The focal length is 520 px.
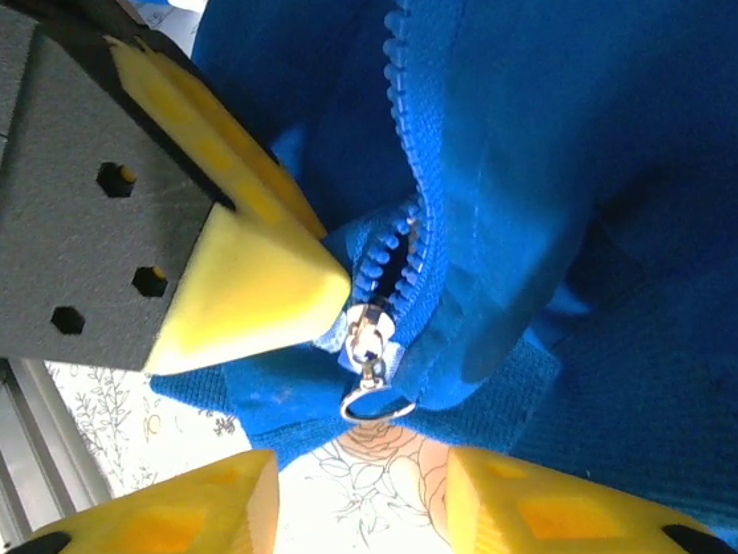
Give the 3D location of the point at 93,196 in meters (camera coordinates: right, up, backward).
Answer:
(-0.043, 0.013, -0.080)

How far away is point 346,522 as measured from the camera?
0.16 meters

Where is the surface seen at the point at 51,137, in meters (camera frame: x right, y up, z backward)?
(-0.048, 0.021, -0.076)

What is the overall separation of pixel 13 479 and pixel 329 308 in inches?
9.27

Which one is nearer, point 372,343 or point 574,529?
point 574,529

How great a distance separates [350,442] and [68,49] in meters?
0.13

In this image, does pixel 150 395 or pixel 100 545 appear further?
pixel 150 395

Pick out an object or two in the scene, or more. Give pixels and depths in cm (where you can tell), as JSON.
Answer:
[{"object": "slider", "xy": [367, 334], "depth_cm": 11.0}, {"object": "pull ring", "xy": [375, 403]}]

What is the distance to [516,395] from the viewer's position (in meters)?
0.13

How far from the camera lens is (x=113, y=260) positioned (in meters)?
0.08

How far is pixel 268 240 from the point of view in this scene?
9.0 cm

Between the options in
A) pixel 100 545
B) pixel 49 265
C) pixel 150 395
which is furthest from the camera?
pixel 150 395

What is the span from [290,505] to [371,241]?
10.9 cm

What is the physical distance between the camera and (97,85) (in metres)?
0.07

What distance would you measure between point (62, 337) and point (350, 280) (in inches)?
2.15

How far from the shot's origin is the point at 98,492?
21.5 cm

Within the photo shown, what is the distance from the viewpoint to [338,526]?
0.16 meters

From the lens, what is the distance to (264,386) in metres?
0.12
